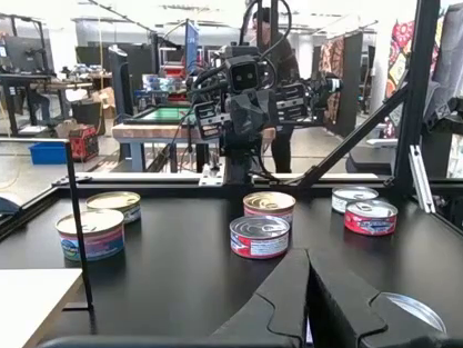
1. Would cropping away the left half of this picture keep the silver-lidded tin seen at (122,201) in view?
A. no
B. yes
A
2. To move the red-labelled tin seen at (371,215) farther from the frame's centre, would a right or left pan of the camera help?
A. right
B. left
B
